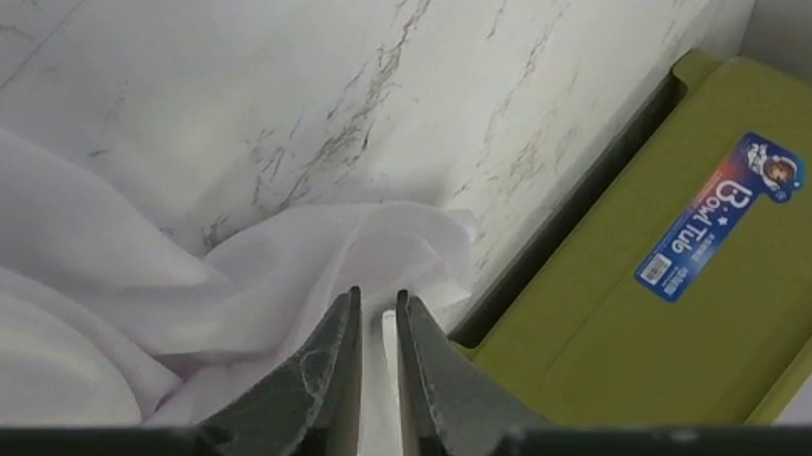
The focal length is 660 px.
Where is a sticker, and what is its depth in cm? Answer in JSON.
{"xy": [759, 168], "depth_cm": 39.9}
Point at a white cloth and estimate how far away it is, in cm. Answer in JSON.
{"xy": [20, 297], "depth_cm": 12.1}
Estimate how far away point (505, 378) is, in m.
0.092
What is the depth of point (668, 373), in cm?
37.3
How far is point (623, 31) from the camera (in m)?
0.348
